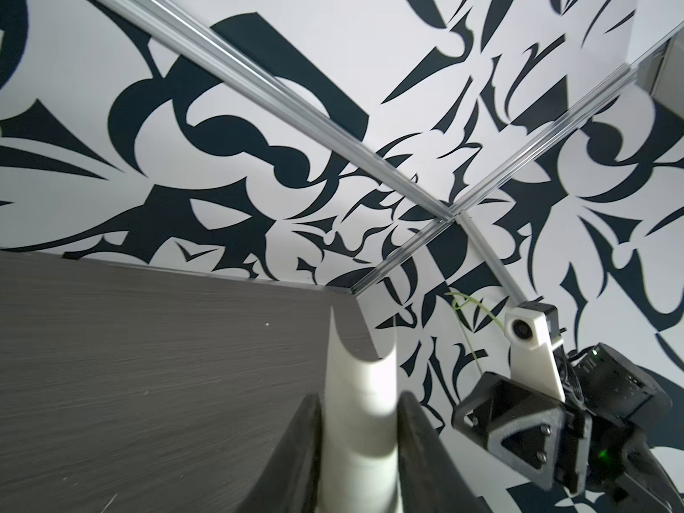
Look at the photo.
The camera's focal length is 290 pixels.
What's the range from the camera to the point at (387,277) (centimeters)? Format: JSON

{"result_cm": 102.8}

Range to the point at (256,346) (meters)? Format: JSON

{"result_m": 0.641}

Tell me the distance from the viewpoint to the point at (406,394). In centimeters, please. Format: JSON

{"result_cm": 9.1}

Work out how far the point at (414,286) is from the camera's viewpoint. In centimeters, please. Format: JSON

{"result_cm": 95.5}

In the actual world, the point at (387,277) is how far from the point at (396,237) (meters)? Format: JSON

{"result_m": 0.174}

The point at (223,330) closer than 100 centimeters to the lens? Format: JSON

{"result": true}

